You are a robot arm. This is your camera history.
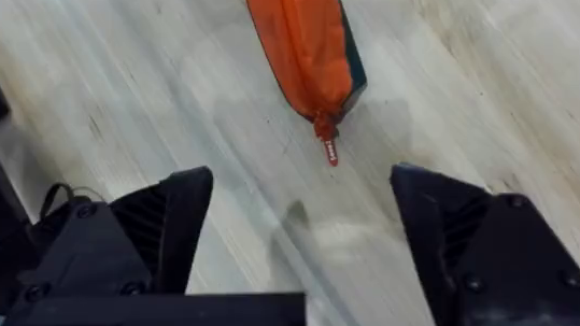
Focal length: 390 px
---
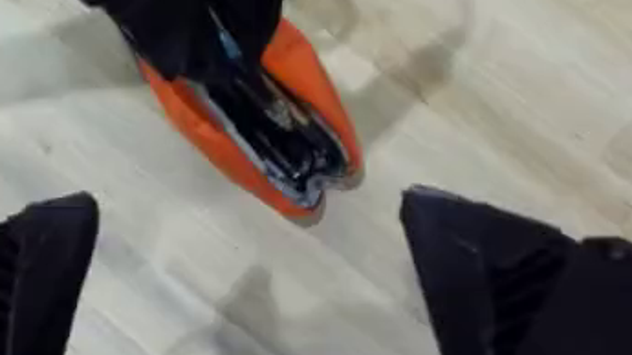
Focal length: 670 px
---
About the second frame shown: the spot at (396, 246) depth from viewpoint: 521mm
